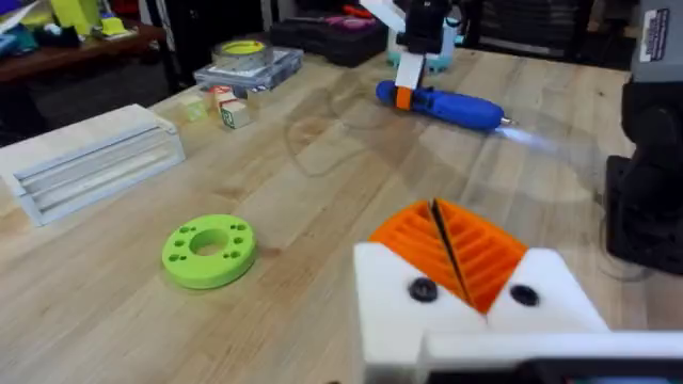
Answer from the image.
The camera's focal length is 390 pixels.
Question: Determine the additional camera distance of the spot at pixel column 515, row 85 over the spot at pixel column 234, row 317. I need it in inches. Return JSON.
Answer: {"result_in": 15.5}

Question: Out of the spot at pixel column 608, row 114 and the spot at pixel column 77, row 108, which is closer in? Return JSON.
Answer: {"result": "spot at pixel column 608, row 114"}

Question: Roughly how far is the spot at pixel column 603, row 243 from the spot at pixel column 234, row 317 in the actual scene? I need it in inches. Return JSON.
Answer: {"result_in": 14.7}

